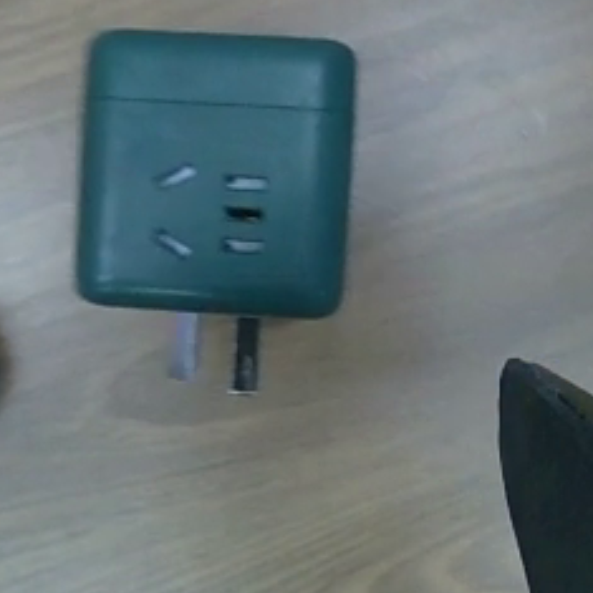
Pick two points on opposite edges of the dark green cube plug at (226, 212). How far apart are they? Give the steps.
Actual span ~ 5.6 cm
Edge pixels: (80, 206), (347, 218)
Apparent span = sqrt((347 - 80)**2 + (218 - 206)**2) = 267 px
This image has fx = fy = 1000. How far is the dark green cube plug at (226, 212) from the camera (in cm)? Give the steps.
Depth = focal length * actual span / apparent span = 1000 * 5.6 / 267 = 21.0 cm
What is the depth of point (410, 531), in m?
0.267
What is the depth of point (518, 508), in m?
0.140
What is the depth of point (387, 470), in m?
0.266
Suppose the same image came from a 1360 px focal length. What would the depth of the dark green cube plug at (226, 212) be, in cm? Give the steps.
Depth = focal length * actual span / apparent span = 1360 * 5.6 / 267 = 28.5 cm
